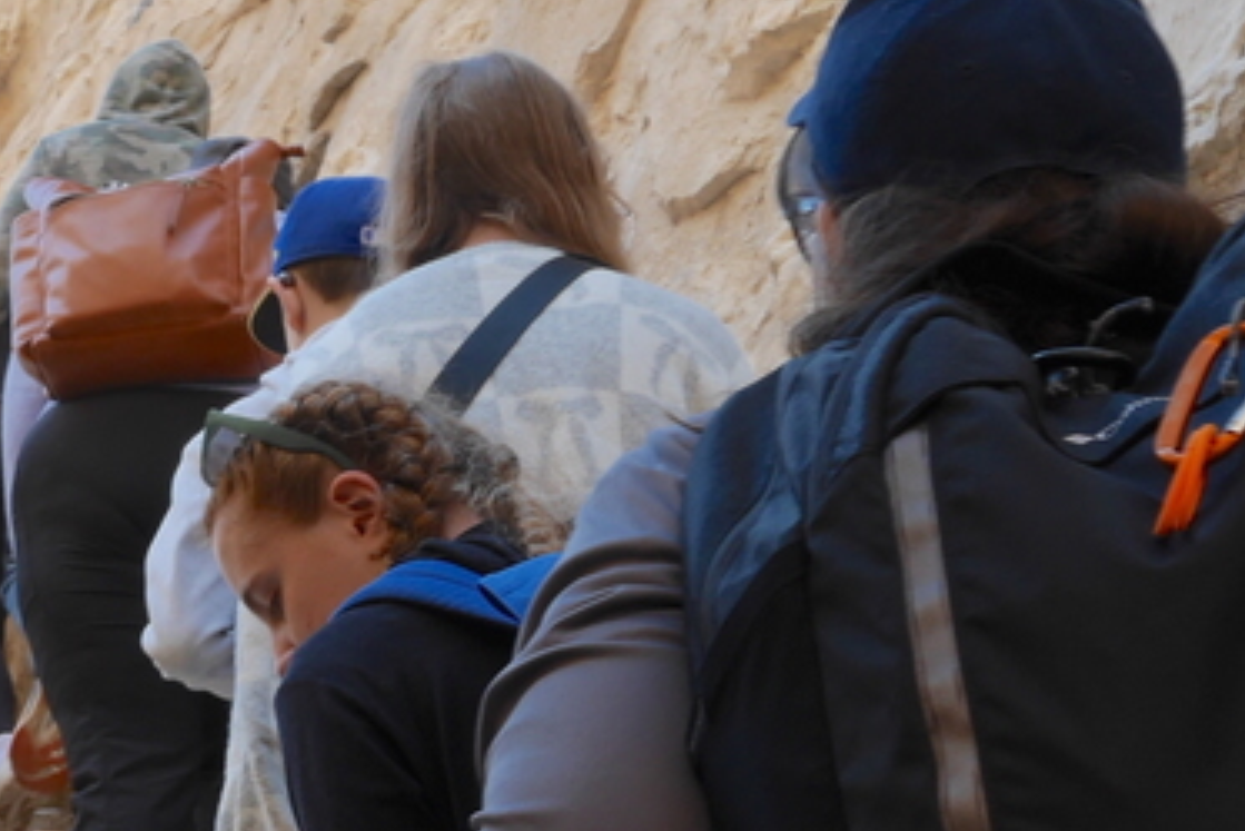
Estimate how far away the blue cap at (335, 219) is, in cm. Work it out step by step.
Endpoints: (279, 226), (378, 225)
Real size ~ 11.9 cm
Size in pixels = sqrt((378 - 279)**2 + (226 - 225)**2) = 99 px
Focal length ~ 3940 px
Distance from the camera = focal length * real size / size in pixels = 3940 * 11.9 / 99 = 473.6 cm
